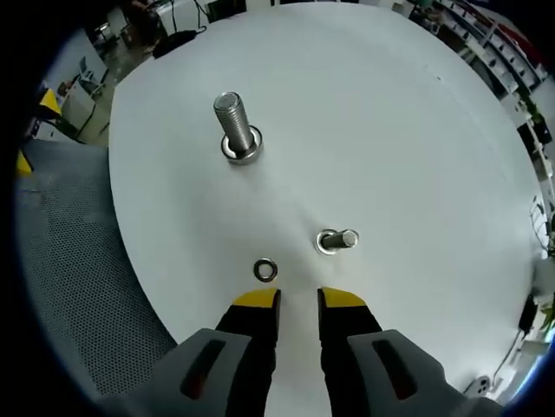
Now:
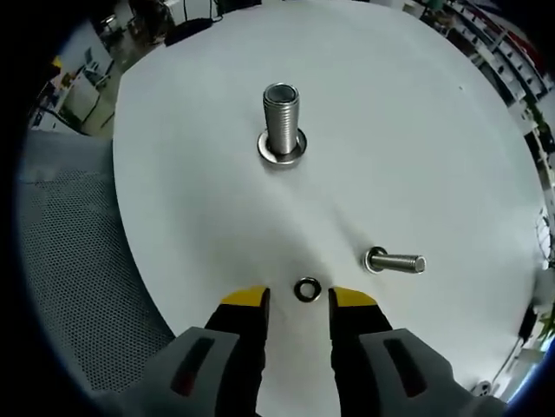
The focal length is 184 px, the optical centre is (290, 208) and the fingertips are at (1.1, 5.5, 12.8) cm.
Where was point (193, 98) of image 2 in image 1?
[176, 106]
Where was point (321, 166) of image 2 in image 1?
[278, 160]
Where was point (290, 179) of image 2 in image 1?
[250, 173]
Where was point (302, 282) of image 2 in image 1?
[259, 263]
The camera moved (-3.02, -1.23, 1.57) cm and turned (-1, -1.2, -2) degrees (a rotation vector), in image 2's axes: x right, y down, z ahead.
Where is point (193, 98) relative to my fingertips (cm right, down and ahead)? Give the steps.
In image 1: (176, 106)
Lens distortion: too large to triangulate
Depth by eye ≈ 16.0 cm
Right of the camera ≈ -11.0 cm
Down from the camera ≈ -12.5 cm
Offset = (right, down, depth) − fingertips = (-11.0, -12.5, 16.0) − (1.1, 5.5, 12.8) = (-12.1, -18.0, 3.2) cm
Between the fingers? no
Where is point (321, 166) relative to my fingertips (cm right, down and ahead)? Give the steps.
In image 1: (278, 160)
Lens distortion: small
With the camera's turn undone = (278, 160) rotated by (1, 1.2, 2) degrees = (284, 156)
Disparity in x = 284 − 321 = -37 px
Pixels from centre = 284 − 290 = -6 px
Depth = (focal length × move right − pixels from centre × move ahead) ÷ disparity = (184 × (-3.02) − (-6) × 1.57) ÷ (-37) = (-555.68 − (-9.42)) ÷ (-37) = -546.26 ÷ (-37) = 14.8 cm
Right of the camera = (x − centre x) × depth ÷ focal length = (321 − 290) × 14.8 ÷ 184 = 2.5 cm
Down from the camera = (y − centre y) × depth ÷ focal length = (166 − 208) × 14.8 ÷ 184 = -3.4 cm
Offset = (right, down, depth) − fingertips = (2.5, -3.4, 14.8) − (1.1, 5.5, 12.8) = (1.4, -8.9, 2.0) cm
Between the fingers? no
